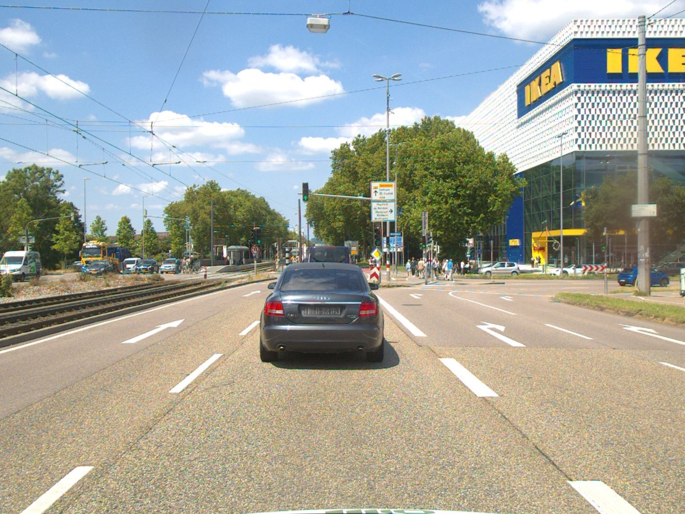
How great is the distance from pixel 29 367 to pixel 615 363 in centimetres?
839

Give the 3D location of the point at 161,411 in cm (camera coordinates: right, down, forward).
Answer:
(-180, 147, 691)

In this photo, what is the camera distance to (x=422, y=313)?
760 inches

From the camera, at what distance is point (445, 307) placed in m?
21.8

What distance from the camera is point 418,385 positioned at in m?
8.33

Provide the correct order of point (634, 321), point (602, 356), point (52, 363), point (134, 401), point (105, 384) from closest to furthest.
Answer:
point (134, 401) → point (105, 384) → point (52, 363) → point (602, 356) → point (634, 321)

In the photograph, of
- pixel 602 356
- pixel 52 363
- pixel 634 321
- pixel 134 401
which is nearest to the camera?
pixel 134 401

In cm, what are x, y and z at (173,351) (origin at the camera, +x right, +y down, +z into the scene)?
(-277, 147, 1136)

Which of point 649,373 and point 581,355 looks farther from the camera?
point 581,355

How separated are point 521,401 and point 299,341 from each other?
305 cm

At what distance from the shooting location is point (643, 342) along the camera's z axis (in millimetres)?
13185

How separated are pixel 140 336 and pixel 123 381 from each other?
4.94m

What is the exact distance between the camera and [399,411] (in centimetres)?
682

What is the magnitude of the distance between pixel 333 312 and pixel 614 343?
20.8 feet

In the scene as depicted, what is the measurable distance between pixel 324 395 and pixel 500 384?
2.26m

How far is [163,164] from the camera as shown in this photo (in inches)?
1176

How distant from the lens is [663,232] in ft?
243

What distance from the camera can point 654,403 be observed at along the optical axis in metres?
7.37

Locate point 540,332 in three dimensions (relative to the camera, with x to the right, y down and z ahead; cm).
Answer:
(421, 153, 1472)

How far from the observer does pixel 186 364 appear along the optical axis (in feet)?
32.1

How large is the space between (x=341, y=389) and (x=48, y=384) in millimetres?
3538

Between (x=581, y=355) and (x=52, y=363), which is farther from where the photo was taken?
(x=581, y=355)

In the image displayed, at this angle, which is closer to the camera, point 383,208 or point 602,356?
point 602,356
